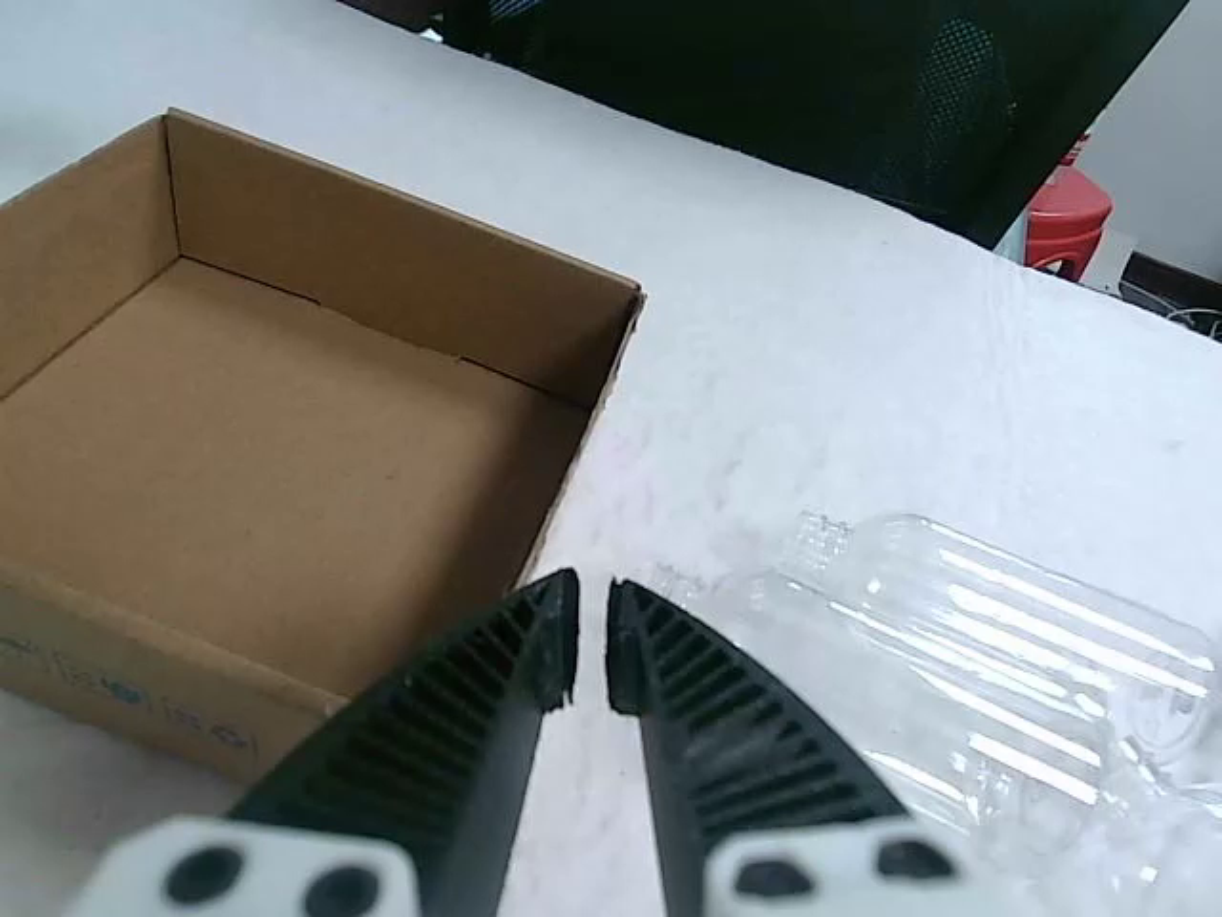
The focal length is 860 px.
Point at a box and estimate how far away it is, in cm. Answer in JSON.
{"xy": [401, 211], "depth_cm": 27.2}
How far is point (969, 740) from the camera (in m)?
0.254
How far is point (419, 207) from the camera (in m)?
0.269
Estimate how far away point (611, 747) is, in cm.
22.7
